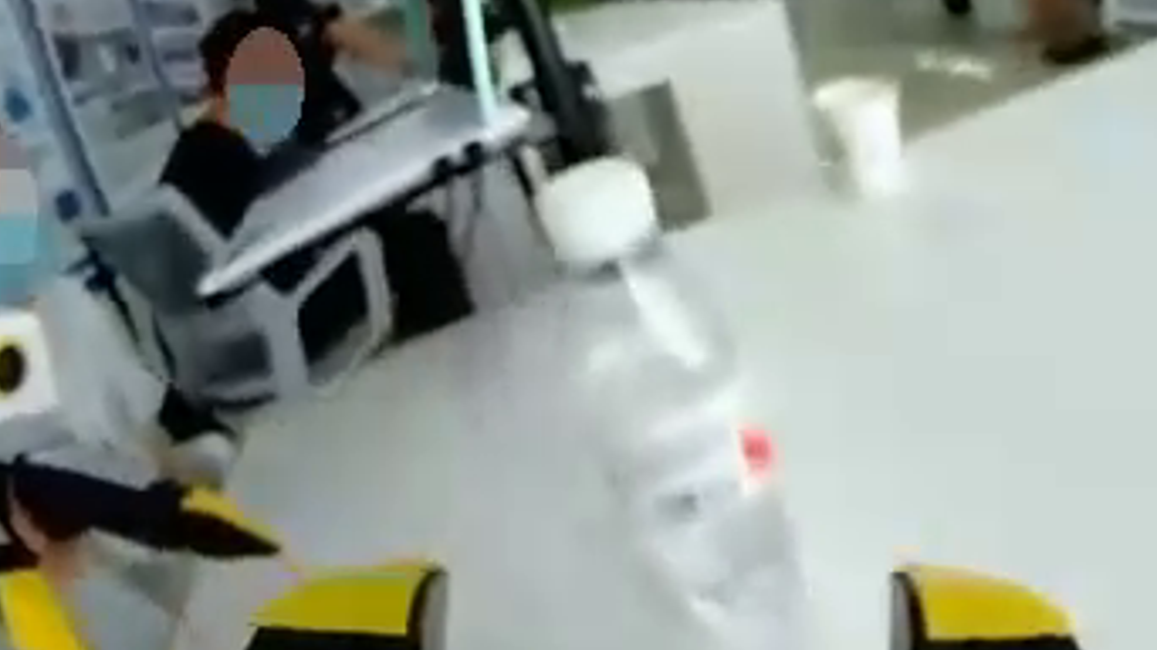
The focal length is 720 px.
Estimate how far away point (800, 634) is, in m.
0.238
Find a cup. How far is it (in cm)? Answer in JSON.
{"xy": [860, 110], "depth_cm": 53.3}
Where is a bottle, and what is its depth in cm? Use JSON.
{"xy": [685, 451], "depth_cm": 21.0}
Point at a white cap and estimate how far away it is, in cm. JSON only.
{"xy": [597, 211], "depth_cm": 19.4}
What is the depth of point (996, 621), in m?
0.084
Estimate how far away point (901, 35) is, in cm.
437.4
